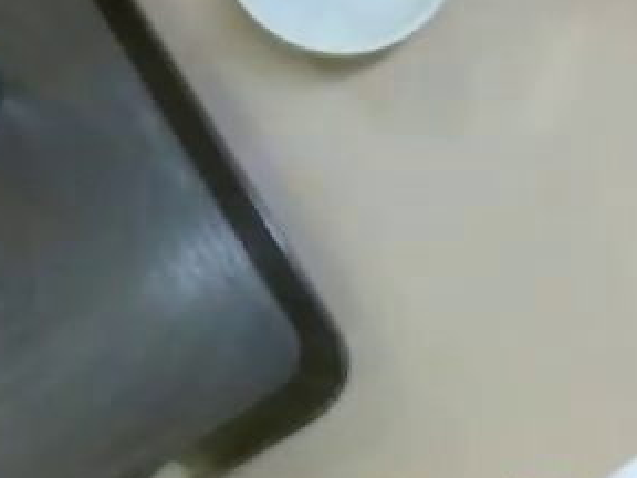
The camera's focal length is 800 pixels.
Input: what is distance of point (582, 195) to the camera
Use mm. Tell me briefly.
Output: Roughly 413 millimeters from the viewpoint.
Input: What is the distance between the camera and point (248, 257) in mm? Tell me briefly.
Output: Estimated at 395 millimeters.
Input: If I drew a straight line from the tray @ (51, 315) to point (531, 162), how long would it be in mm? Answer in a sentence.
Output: I get 259 millimeters.
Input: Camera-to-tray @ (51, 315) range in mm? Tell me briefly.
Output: Maybe 387 millimeters.
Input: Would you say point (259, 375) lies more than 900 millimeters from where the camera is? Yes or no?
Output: no
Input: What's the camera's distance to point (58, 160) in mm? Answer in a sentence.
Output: It's about 388 millimeters away.
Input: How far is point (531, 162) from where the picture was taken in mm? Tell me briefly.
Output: Roughly 411 millimeters from the viewpoint.
